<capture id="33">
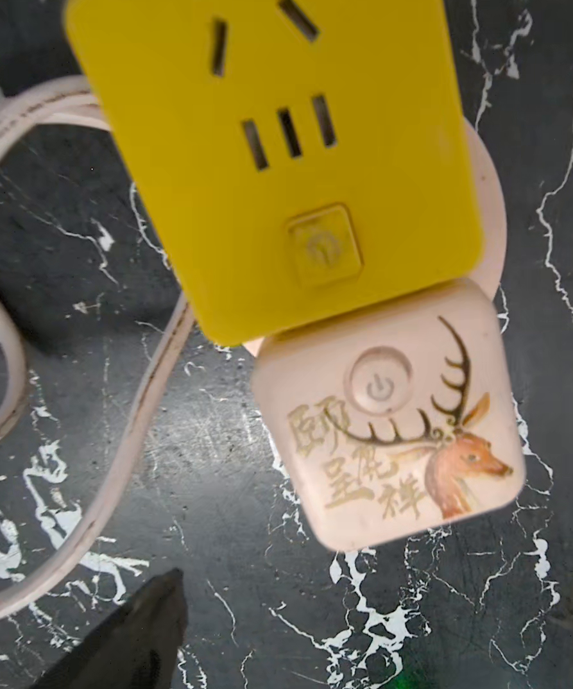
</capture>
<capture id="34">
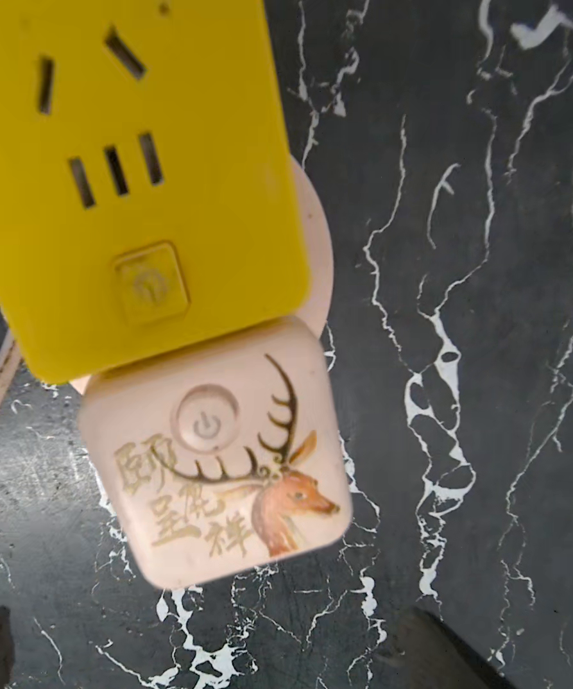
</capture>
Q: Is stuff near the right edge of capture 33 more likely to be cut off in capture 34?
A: no
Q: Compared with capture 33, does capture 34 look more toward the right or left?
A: right
